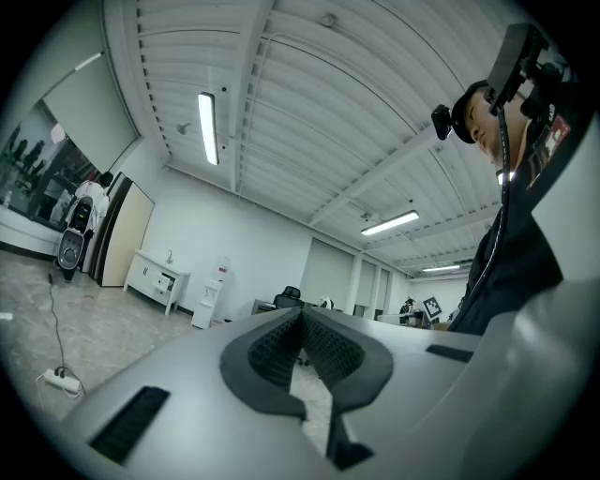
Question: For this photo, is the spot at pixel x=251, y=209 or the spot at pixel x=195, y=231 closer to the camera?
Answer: the spot at pixel x=195, y=231

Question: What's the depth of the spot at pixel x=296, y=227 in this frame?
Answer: 345cm

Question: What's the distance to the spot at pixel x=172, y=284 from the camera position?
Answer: 182cm

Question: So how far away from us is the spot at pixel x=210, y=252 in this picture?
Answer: 257cm

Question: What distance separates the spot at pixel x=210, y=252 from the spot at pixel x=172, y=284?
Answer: 94cm

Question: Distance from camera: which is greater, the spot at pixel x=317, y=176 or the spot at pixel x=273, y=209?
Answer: the spot at pixel x=273, y=209

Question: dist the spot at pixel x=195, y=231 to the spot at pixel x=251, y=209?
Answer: 131cm

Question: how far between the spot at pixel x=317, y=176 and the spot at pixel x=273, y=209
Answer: 134cm

